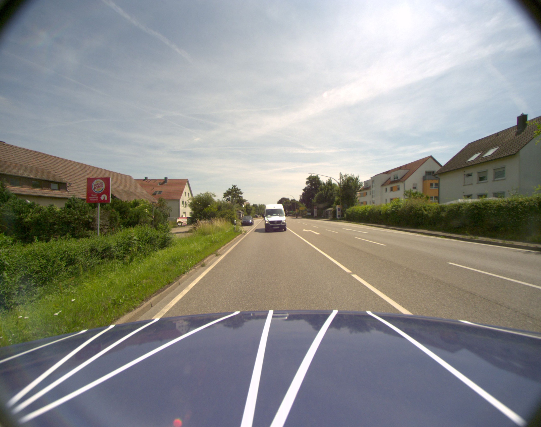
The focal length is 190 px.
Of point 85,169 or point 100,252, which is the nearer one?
point 100,252

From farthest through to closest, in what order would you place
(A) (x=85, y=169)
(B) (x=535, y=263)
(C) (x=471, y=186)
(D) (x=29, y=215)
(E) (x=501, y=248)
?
(A) (x=85, y=169)
(C) (x=471, y=186)
(D) (x=29, y=215)
(E) (x=501, y=248)
(B) (x=535, y=263)

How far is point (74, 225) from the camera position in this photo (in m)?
16.6

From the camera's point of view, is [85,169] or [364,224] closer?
[364,224]

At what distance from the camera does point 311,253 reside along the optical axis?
26.1 ft

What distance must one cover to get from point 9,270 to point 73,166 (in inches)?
1328

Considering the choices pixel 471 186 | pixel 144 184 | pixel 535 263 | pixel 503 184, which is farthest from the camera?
pixel 144 184

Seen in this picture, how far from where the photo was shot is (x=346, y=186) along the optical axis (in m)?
38.0

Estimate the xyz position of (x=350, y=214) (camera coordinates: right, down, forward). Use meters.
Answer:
(13.00, -0.26, 31.38)

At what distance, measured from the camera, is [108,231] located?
18296 mm

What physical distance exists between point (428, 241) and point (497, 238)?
2.65m

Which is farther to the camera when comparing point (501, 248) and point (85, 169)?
point (85, 169)

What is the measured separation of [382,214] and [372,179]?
38072 millimetres

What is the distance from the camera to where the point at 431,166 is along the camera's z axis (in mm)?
41038

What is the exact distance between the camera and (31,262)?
4690 mm

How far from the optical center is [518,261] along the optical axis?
5.88 metres

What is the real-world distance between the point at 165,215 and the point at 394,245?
29419mm

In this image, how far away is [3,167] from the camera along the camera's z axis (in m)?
18.5

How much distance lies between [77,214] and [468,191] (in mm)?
43624

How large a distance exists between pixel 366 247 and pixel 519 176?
25.0 metres

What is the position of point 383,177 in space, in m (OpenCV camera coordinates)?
(28.94, -9.85, 49.16)

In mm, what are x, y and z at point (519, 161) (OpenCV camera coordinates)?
(25942, -5694, 19867)

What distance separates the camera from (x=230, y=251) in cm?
883
